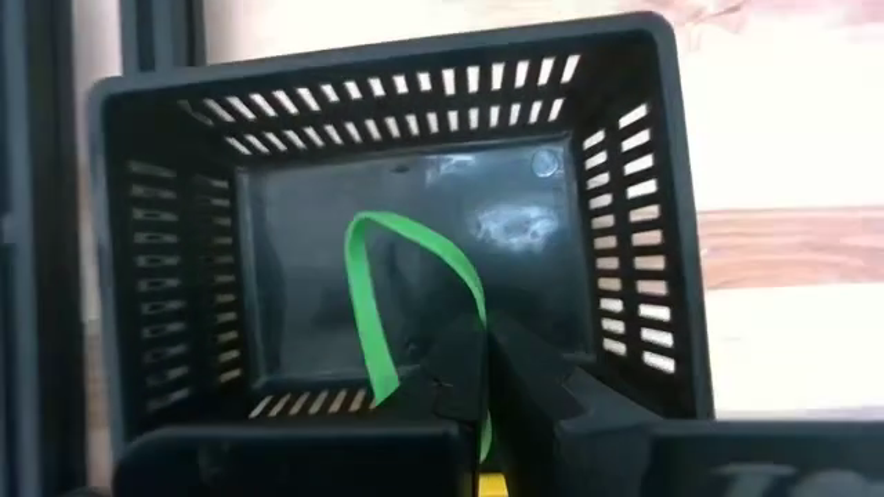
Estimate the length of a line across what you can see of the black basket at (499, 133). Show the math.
Real size ≈ 16.7 cm
Opposite edges: (101, 262), (693, 213)
Size in the image = √((693 - 101)² + (262 - 213)²) = 594 px
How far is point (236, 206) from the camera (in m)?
0.175
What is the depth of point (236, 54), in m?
0.177
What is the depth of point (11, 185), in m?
0.166
